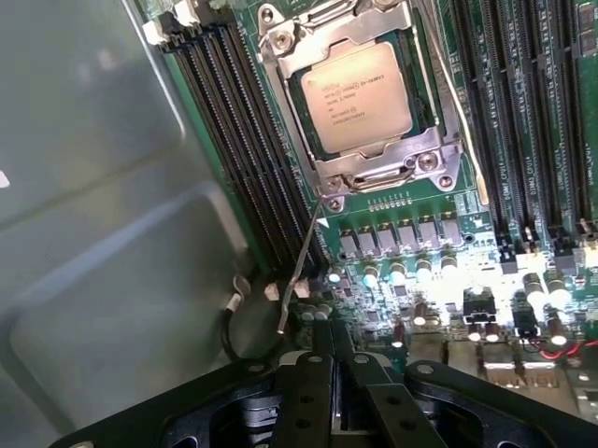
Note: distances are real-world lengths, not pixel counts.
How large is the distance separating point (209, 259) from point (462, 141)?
0.14 m

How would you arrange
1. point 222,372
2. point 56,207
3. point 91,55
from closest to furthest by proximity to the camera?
point 222,372
point 56,207
point 91,55

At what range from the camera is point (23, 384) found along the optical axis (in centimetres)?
11.5

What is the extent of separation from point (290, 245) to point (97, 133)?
0.11 metres

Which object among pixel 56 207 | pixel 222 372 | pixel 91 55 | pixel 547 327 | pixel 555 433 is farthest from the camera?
pixel 547 327

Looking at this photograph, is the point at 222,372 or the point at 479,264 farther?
the point at 479,264

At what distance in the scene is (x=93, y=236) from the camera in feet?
0.47

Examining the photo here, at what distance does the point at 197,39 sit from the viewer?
170 millimetres

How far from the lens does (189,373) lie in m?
0.17

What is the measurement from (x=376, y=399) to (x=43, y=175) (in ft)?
0.43

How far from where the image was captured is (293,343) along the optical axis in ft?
0.83

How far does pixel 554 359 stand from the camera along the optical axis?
18.1 centimetres

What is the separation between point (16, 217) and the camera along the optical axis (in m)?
0.12

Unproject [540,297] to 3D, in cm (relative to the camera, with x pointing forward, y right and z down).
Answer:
(17.1, 11.4, 3.3)

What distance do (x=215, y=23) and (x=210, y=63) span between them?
25 millimetres

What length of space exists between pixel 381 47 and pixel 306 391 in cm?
13.0

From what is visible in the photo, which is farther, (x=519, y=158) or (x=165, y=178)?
(x=165, y=178)

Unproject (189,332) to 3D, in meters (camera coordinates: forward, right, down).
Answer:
(0.182, -0.054, 0.052)

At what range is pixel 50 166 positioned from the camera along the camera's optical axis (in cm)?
13.2

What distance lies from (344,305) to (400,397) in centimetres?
14.2

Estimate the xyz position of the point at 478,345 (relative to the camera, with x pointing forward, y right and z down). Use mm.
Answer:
(198, 98, 64)

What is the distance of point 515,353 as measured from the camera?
0.618 ft

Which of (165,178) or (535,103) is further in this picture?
(165,178)
